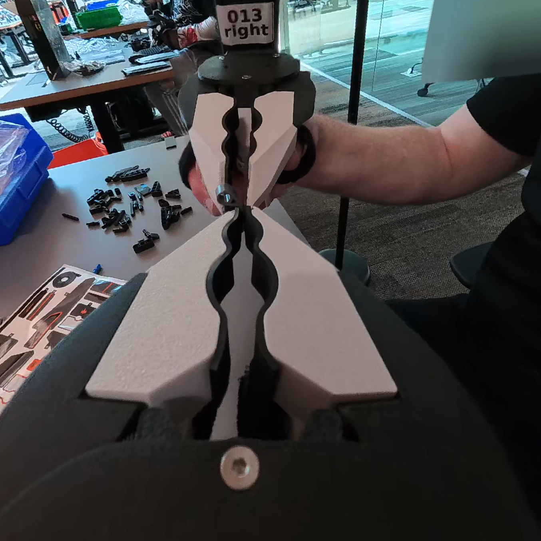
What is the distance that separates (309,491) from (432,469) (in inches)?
0.86

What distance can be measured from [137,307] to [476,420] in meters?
0.076

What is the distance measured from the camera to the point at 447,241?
1.409 metres

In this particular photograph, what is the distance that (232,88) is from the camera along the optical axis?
0.691ft

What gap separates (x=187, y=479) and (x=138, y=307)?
0.044 meters

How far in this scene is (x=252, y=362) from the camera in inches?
10.09

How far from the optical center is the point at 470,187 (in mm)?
384

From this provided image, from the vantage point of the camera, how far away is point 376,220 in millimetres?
1543

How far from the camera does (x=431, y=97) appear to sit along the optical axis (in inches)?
98.18

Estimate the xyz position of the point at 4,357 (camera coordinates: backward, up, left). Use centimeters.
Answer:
(-26.3, -7.4, 22.9)

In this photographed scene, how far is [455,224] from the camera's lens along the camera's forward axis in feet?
4.864

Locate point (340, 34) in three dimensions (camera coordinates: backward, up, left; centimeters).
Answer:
(-386.4, 295.0, -85.0)

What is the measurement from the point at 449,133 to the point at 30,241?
51.9cm

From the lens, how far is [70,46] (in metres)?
1.786

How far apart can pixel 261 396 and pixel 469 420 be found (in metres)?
0.190

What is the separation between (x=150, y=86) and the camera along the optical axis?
1.636m

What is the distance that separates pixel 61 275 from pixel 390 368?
35.5cm

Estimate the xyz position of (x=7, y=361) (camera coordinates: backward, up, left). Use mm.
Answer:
(-260, -76, 224)
